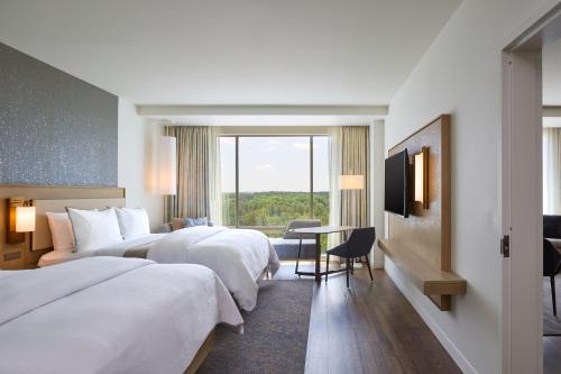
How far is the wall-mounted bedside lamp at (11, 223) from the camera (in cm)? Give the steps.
Edges: (20, 197), (19, 243)
True span ≈ 40.0 cm
Apparent span = sqrt((20 - 19)^2 + (243 - 197)^2) = 46 px
Focal length ≈ 370 px
Distance = focal length * true span / apparent span = 370 * 40.0 / 46 = 321.7 cm
